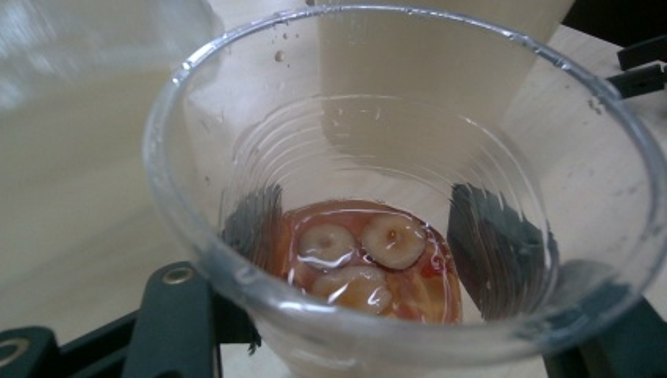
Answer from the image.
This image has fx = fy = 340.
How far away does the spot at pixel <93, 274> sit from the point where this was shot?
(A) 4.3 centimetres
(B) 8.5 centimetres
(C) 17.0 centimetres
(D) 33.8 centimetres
C
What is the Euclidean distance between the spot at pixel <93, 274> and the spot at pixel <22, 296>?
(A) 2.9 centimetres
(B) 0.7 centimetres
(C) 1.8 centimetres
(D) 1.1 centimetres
A
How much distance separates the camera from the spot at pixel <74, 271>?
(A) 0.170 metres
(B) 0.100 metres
A
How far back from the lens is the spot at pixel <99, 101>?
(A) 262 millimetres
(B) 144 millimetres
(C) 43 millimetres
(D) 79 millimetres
A
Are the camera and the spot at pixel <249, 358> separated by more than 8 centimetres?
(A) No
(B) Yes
B
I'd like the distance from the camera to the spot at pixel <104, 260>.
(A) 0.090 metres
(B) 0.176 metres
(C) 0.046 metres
B
